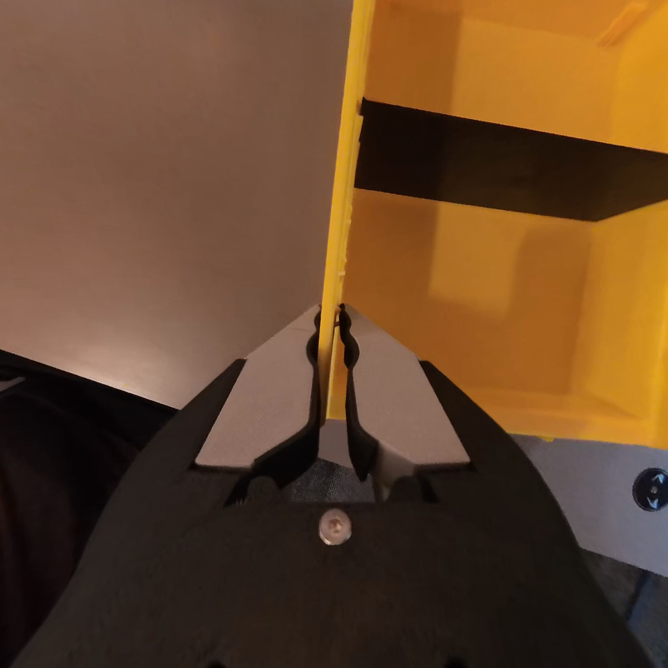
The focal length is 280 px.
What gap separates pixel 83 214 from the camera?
0.630 ft

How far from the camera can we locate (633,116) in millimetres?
187

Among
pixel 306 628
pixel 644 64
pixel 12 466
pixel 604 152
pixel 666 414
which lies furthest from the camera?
pixel 12 466

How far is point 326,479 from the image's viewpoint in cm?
97.0

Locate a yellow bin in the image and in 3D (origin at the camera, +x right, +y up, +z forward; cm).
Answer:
[470,307], at (9.9, 1.9, 20.3)

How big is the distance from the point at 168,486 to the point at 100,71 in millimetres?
276

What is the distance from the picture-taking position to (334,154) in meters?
0.201

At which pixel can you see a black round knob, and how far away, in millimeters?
(654, 495), 225 millimeters

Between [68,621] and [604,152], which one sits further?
[604,152]

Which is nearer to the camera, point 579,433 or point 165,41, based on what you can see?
point 579,433

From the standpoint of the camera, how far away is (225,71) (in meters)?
0.194

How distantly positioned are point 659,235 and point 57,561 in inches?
21.66

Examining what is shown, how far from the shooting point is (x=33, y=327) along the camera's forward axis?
0.632 ft

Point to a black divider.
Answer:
[506, 162]

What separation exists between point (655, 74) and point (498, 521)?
0.291m

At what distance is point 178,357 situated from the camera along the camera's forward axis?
0.200 meters

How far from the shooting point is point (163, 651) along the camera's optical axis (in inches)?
1.46

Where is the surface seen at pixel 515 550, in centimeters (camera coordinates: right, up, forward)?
(3.0, -3.6, 4.7)

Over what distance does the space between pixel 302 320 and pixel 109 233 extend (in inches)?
6.81

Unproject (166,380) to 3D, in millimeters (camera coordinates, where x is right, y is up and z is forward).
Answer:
(-119, -33, 200)
